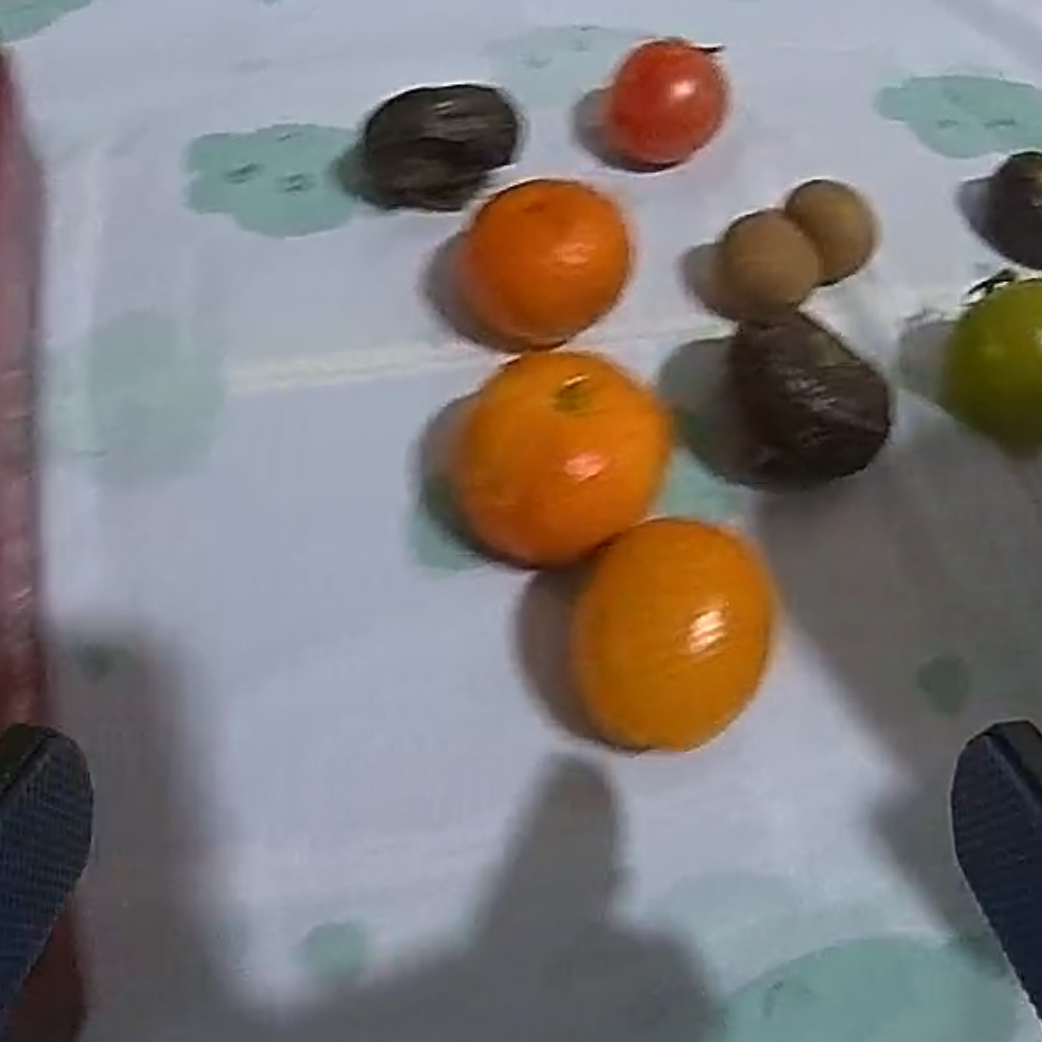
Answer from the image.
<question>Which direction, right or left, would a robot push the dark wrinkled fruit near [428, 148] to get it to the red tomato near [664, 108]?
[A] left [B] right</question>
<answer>[B] right</answer>
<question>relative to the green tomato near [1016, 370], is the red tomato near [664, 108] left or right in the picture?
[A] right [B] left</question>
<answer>[B] left</answer>
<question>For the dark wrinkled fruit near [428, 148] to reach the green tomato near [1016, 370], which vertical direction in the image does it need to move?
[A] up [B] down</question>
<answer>[B] down</answer>
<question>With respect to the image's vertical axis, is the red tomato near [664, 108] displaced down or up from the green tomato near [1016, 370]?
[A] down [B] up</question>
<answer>[B] up</answer>
